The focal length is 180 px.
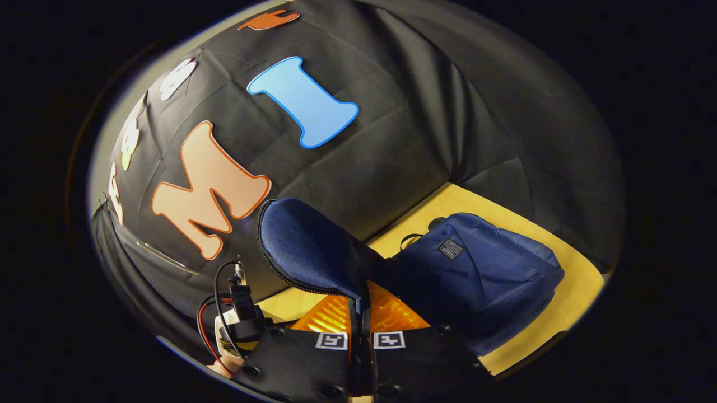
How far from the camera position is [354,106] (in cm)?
33.2

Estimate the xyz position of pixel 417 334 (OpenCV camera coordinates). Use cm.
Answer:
(2.7, 6.7, 5.9)

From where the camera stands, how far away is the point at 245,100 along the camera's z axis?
11.05 inches

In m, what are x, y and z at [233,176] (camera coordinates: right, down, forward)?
(-0.285, -0.077, 0.332)

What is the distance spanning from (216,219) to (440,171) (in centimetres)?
61.9

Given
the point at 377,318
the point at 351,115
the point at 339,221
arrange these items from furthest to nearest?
the point at 339,221, the point at 351,115, the point at 377,318

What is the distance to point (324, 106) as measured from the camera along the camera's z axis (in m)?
0.323

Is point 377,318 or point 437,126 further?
point 437,126

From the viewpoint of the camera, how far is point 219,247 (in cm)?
39.2

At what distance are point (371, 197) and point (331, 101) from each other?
270 mm

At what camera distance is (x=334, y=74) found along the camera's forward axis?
0.298 m

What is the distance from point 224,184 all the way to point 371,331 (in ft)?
1.426

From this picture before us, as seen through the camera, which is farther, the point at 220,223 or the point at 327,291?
the point at 220,223

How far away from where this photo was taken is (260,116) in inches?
11.96

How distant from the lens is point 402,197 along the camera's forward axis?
1.501 feet

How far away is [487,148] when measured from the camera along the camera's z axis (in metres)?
0.405

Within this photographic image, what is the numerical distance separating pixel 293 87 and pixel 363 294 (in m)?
0.438

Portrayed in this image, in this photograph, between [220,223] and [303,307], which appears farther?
[303,307]

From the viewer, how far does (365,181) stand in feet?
1.334

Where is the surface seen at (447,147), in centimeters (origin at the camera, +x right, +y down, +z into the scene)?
(23.5, -17.7, 41.1)

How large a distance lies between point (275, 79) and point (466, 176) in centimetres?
59.6

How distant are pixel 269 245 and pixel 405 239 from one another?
37.7 cm

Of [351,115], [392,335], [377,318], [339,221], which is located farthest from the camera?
[339,221]
